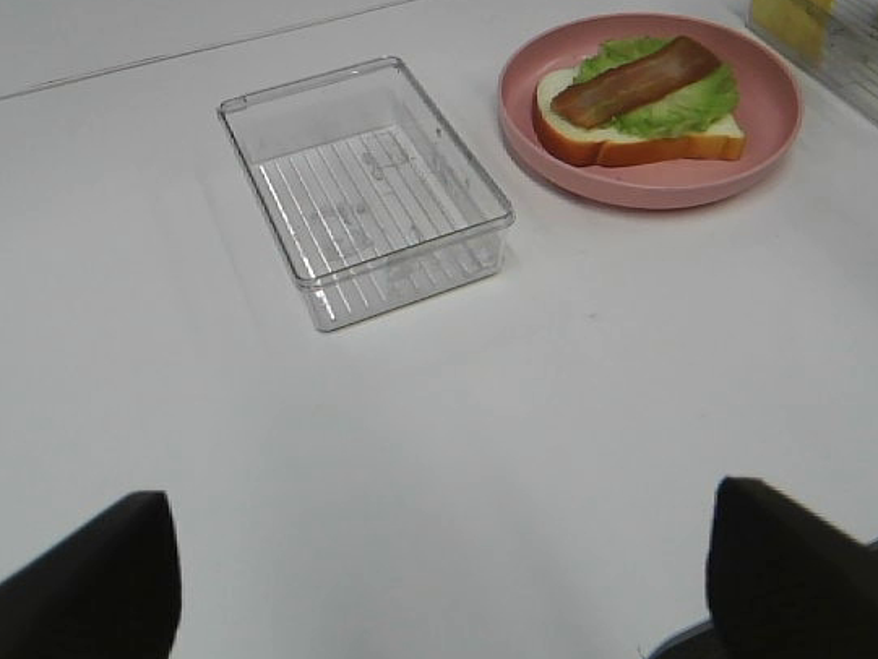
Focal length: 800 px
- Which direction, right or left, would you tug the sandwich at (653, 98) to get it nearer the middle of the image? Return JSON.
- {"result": "left"}
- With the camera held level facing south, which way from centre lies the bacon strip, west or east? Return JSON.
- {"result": "west"}
